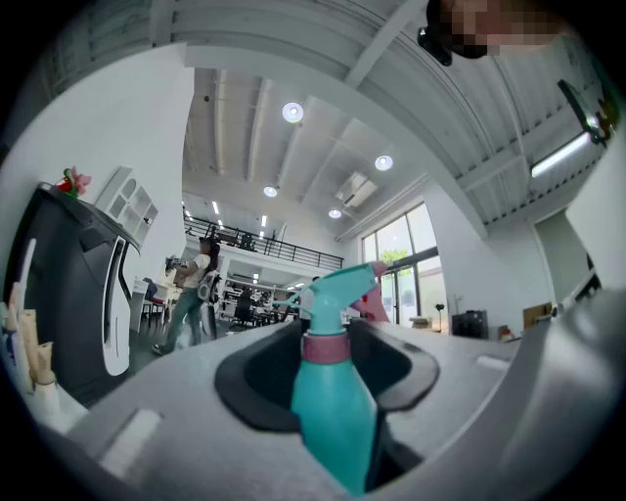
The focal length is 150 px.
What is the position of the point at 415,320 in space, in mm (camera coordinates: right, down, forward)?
(2412, 1826, 3056)

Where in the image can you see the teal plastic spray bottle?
(333, 421)

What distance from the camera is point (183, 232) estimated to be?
9.425 ft

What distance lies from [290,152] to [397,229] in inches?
183.88

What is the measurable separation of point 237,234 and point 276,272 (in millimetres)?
2248

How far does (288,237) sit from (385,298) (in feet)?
15.02

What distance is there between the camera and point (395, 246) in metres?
4.84

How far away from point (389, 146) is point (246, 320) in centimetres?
677.8

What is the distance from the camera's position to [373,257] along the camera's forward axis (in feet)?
18.87

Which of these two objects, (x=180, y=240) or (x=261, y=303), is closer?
(x=180, y=240)

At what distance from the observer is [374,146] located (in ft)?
13.15

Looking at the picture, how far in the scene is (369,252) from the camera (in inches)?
237.62

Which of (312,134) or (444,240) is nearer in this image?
(444,240)

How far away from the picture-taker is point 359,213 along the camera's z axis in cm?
626.4

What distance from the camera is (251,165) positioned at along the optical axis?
16.711 feet

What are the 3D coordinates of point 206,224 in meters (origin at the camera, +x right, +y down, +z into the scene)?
(-4.802, -0.980, 5.445)

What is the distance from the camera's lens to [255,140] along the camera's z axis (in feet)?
13.77

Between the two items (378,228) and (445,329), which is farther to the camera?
(378,228)
